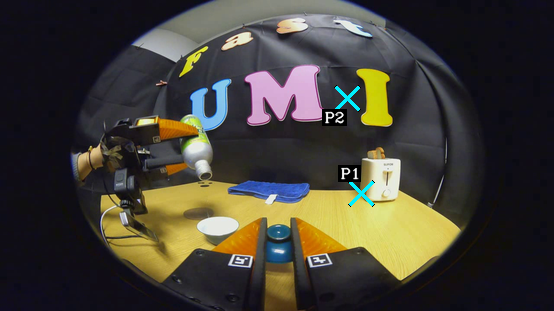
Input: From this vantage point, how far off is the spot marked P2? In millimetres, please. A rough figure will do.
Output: approx. 479 mm
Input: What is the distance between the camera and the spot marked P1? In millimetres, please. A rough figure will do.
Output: approx. 499 mm
